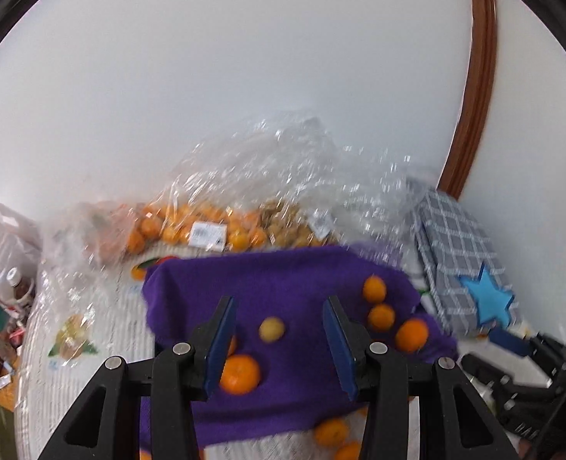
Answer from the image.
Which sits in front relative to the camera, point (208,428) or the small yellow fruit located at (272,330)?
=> point (208,428)
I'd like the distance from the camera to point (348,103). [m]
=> 0.401 meters
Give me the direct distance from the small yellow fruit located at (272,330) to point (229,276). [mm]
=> 98 millimeters
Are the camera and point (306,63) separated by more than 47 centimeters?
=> no
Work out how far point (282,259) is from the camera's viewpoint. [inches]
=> 12.6 inches
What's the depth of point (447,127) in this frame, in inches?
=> 19.1 inches
